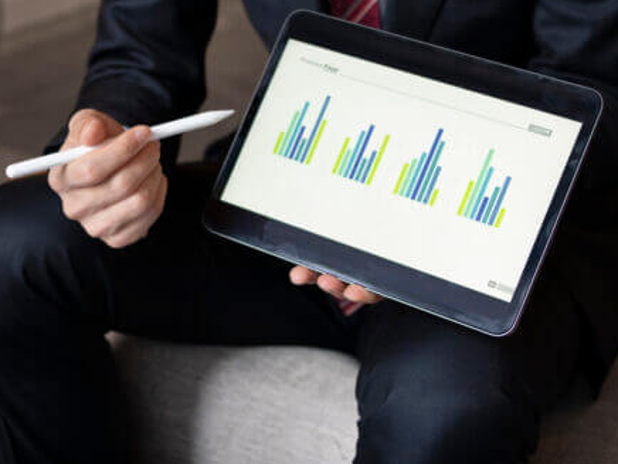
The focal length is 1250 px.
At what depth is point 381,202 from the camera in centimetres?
111

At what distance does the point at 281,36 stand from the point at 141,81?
8.4 inches

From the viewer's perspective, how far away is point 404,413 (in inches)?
42.1

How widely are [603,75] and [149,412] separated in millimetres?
564

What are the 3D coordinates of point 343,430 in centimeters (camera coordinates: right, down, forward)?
(3, 19, 123)

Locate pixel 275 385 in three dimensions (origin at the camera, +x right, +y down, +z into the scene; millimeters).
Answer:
(-34, 154, 1269)

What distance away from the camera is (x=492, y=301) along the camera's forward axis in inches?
41.8

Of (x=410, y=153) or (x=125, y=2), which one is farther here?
(x=125, y=2)

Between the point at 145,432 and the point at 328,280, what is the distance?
1.11 ft

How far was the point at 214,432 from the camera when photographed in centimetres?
129

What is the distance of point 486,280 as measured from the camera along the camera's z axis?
3.49 feet

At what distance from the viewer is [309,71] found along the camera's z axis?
114 cm

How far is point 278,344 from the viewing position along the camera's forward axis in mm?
1315

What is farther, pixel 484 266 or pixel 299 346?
pixel 299 346

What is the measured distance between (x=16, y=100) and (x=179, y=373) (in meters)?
1.85

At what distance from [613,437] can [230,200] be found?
42cm

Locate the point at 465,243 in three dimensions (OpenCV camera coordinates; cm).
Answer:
(13, 1, 107)

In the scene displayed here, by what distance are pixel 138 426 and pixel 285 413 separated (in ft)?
0.58

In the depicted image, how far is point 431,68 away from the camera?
1104 millimetres

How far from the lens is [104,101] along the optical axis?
1265 mm
